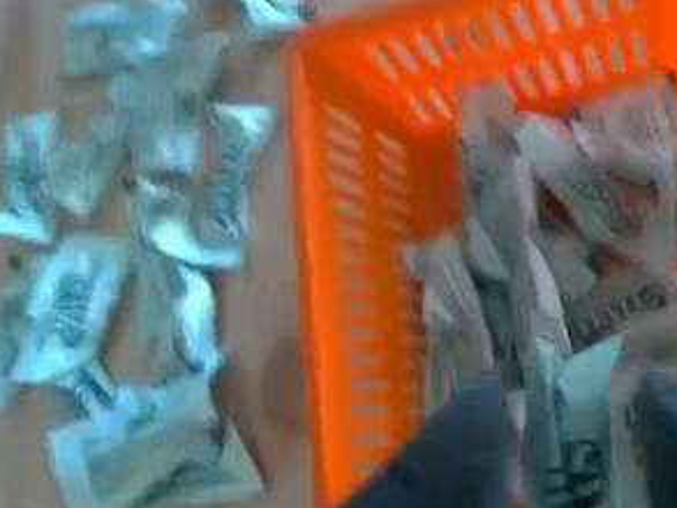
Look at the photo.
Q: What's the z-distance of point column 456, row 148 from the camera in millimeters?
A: 242
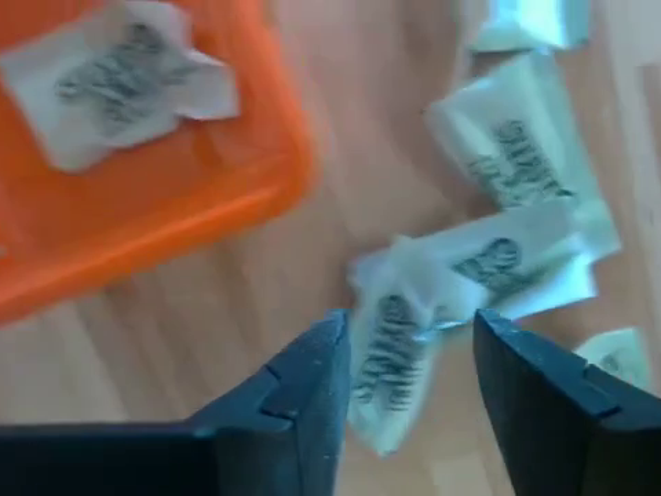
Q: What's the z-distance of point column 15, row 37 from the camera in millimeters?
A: 130
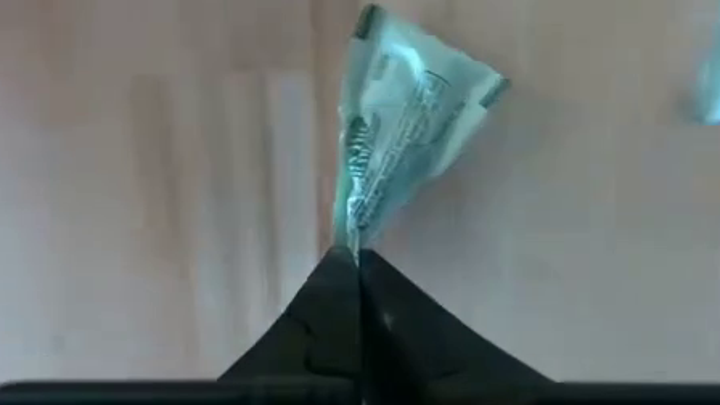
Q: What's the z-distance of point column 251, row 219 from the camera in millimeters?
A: 112
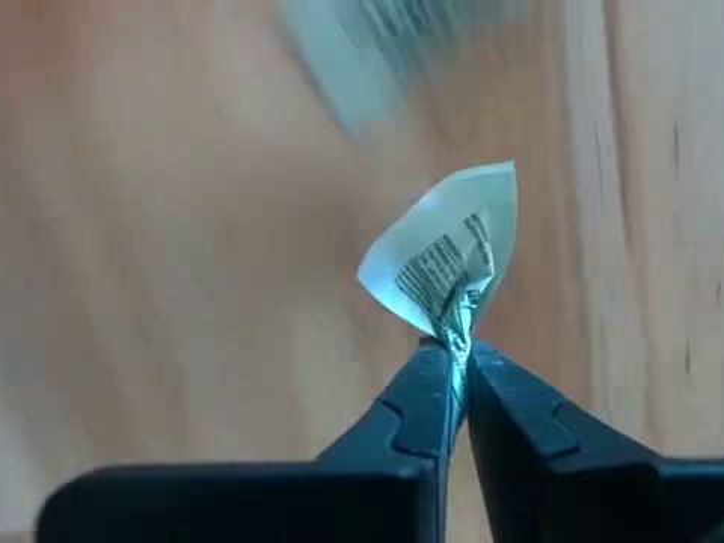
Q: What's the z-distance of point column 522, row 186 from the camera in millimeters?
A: 119
